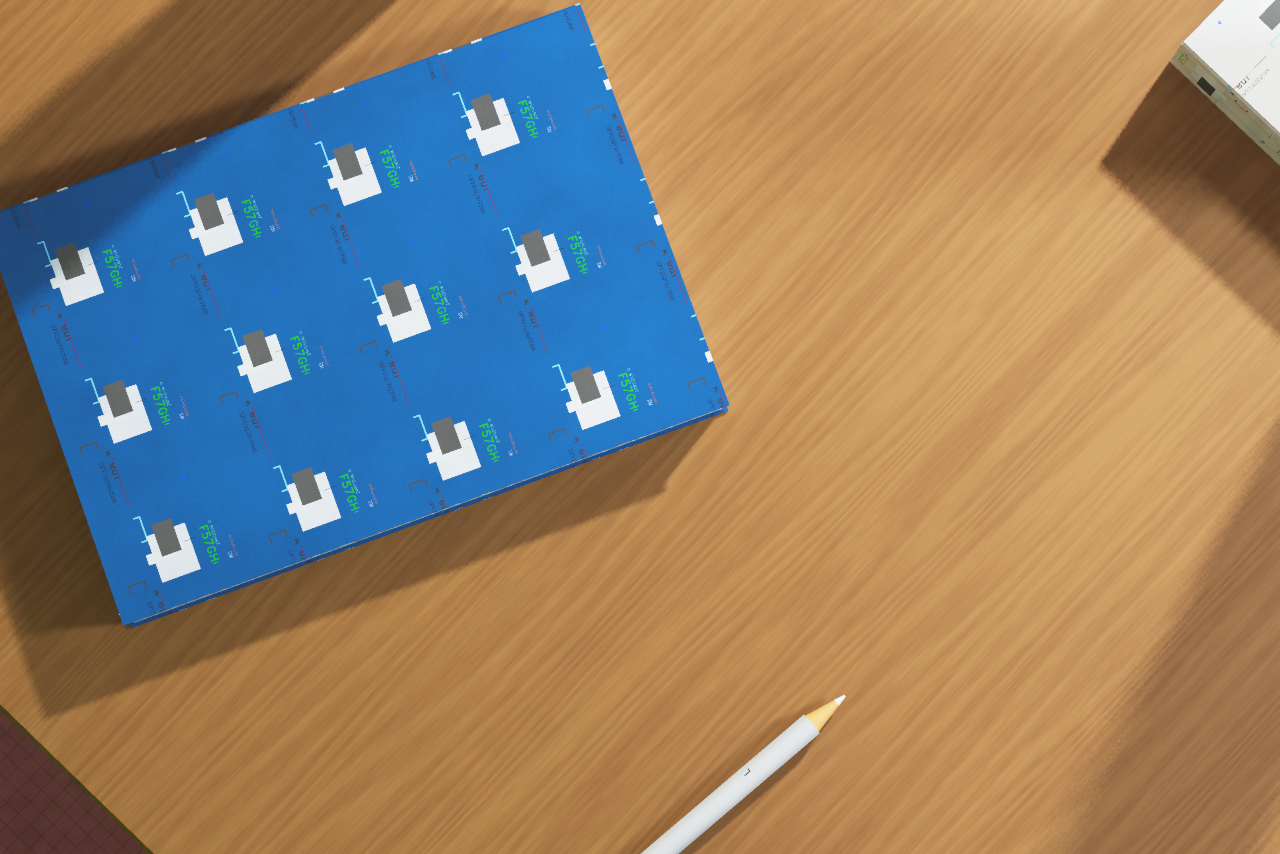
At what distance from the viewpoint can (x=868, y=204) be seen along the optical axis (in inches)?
47.38

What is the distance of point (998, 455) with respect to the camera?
3.911 ft

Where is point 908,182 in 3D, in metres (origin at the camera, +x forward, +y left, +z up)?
(1.204, -0.104, 0.094)

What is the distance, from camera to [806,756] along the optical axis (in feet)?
3.868

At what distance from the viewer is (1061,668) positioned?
1182mm

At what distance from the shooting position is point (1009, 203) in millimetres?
1203

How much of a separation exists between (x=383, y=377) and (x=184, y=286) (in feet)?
0.273

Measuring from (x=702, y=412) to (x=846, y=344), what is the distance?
0.065m

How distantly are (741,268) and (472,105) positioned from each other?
4.74 inches

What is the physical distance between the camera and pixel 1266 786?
1.177 meters

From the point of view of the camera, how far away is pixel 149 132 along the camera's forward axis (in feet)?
3.962

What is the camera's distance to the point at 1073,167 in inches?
47.44

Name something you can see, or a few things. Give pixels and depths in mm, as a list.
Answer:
- book [355, 315]: 1180 mm

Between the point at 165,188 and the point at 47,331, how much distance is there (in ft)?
0.230

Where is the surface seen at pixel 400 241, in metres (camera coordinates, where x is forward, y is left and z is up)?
(1.183, 0.091, 0.070)
